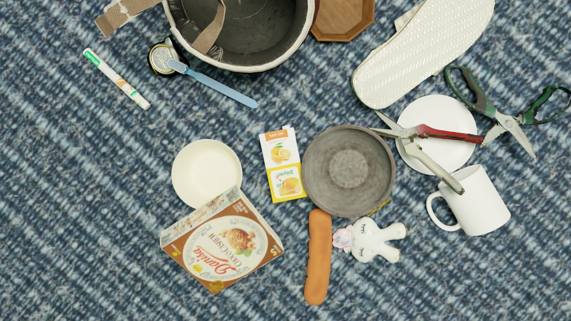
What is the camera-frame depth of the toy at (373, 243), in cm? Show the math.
Opposite edges: (332, 240), (400, 251)
Real span across the view ~ 11.5 cm
Apparent span = sqrt((400 - 332)**2 + (251 - 240)**2) = 69 px
Focal length ~ 410 px
Distance = focal length * real span / apparent span = 410 * 11.5 / 69 = 68.3 cm
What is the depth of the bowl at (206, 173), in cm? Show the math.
Opposite edges: (172, 186), (236, 154)
Real span across the view ~ 11.9 cm
Apparent span = sqrt((236 - 172)**2 + (186 - 154)**2) = 72 px
Distance = focal length * real span / apparent span = 410 * 11.9 / 72 = 67.8 cm
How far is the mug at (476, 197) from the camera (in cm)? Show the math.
Opposite edges: (434, 223), (495, 187)
Real span across the view ~ 11.5 cm
Apparent span = sqrt((495 - 434)**2 + (223 - 187)**2) = 71 px
Distance = focal length * real span / apparent span = 410 * 11.5 / 71 = 66.4 cm
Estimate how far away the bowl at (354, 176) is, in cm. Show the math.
Opposite edges: (301, 170), (395, 170)
Real span across the view ~ 15.3 cm
Apparent span = 395 - 301 = 94 px
Distance = focal length * real span / apparent span = 410 * 15.3 / 94 = 66.7 cm
